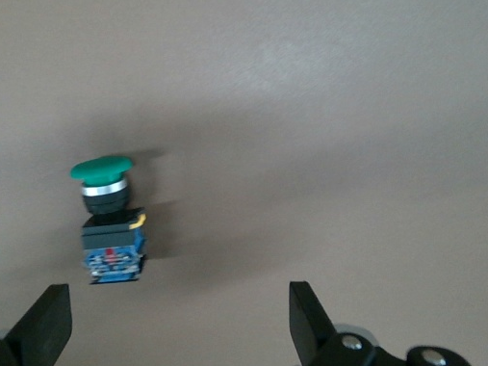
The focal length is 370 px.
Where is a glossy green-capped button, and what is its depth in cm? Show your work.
Pixel: (104, 170)
Edges: (76, 179), (132, 163)
Size in the image = sqrt((132 - 76)**2 + (179 - 163)**2) = 58 px
Physical size ~ 3.6 cm
Depth = focal length * physical size / size in the image = 370 * 3.6 / 58 = 23.0 cm
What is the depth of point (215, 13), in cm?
24.1
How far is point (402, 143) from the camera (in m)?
0.248
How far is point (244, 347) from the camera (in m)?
0.274
